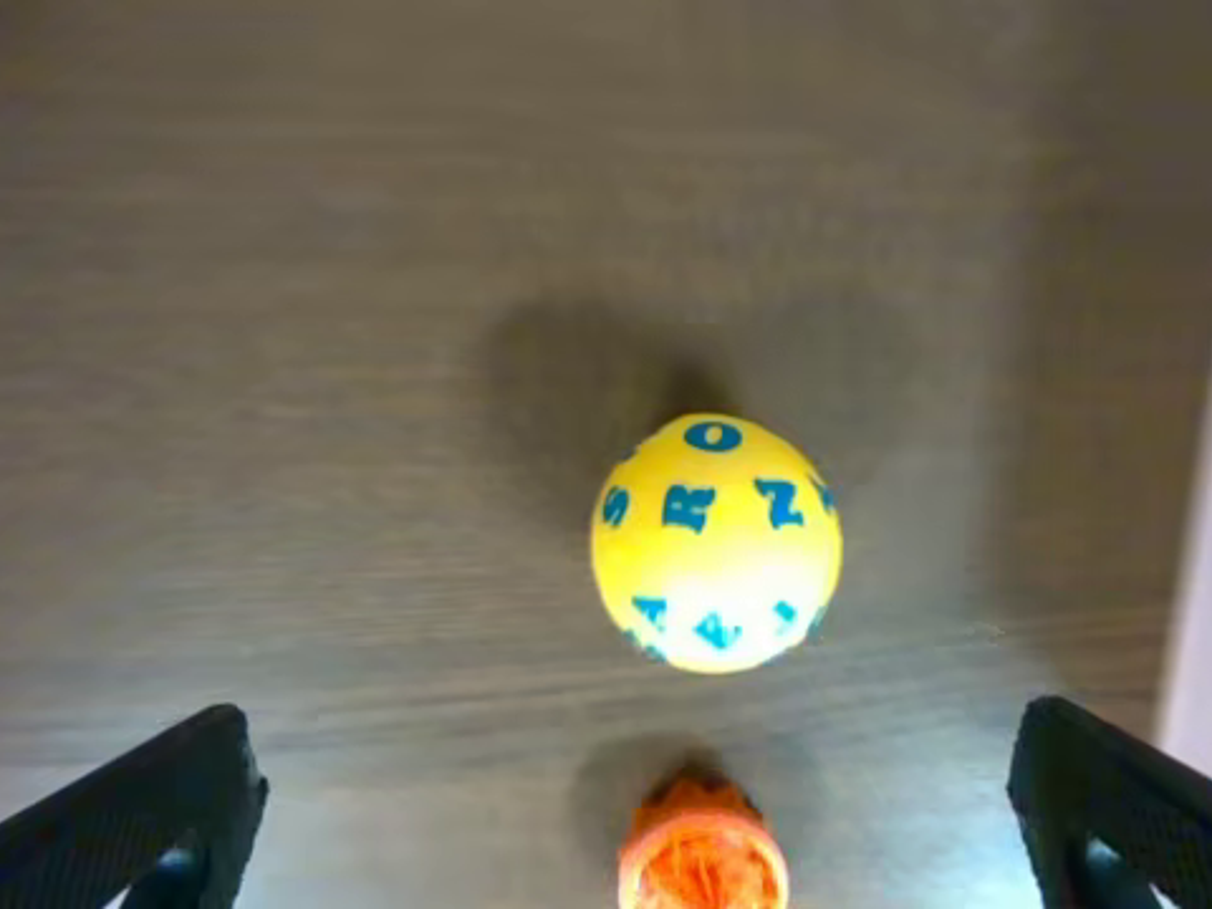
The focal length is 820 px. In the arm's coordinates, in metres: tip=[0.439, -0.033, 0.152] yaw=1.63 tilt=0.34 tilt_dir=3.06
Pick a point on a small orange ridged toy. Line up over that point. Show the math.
Small orange ridged toy: at (700, 857)
Where the gripper would land: (620, 544)
Offset right in the image: about 0.025 m
Offset up in the image: about -0.104 m
Image right, in the arm's axes = (cos(yaw), sin(yaw)) = (cos(1.63), sin(1.63)) = (-0.059, 0.998)
Image up, in the arm's axes = (-sin(yaw), cos(yaw)) = (-0.998, -0.059)
Move = offset right * image right + offset up * image up = 0.025 * (-0.059, 0.998) + (-0.104) * (-0.998, -0.059) = (0.102, 0.031) m
New position = tip + move = (0.439, -0.033) + (0.102, 0.031) = (0.541, -0.002) m
Distance to move = sqrt(0.102^2 + 0.031^2) = 0.107 m
Lined up already (within 0.02 m)? 0.107 >= 0.02, so no
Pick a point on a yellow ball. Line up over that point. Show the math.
Yellow ball: at (718, 539)
Where the gripper would land: (620, 544)
Offset right in the image: about 0.022 m
Offset up in the image: about 0.004 m
Image right, in the arm's axes = (cos(yaw), sin(yaw)) = (cos(1.63), sin(1.63)) = (-0.059, 0.998)
Image up, in the arm's axes = (-sin(yaw), cos(yaw)) = (-0.998, -0.059)
Move = offset right * image right + offset up * image up = 0.022 * (-0.059, 0.998) + 0.004 * (-0.998, -0.059) = (-0.005, 0.022) m
New position = tip + move = (0.439, -0.033) + (-0.005, 0.022) = (0.434, -0.011) m
Distance to move = sqrt((-0.005)^2 + 0.022^2) = 0.023 m
Lined up already (within 0.02 m)? 0.023 >= 0.02, so no
